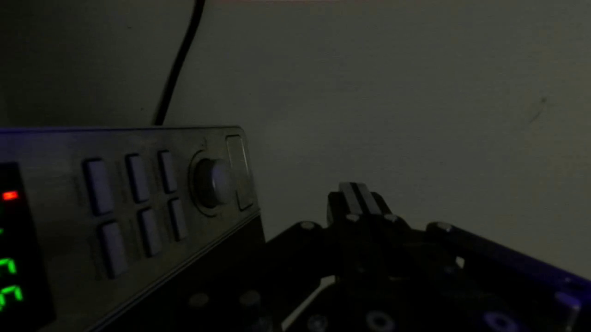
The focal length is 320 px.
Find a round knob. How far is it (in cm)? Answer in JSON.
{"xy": [214, 180], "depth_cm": 20.5}
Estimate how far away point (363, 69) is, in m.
0.264
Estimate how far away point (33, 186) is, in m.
0.112
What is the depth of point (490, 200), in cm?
24.9
